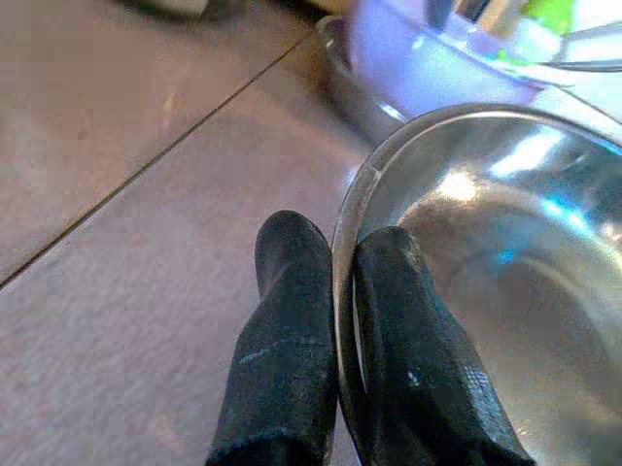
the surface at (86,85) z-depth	16.9 cm
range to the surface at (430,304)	6.7 cm
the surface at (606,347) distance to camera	14.8 cm
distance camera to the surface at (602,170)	15.9 cm
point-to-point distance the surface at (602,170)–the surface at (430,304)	14.1 cm
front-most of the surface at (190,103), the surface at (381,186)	the surface at (381,186)
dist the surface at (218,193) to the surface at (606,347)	16.2 cm
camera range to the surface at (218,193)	15.7 cm
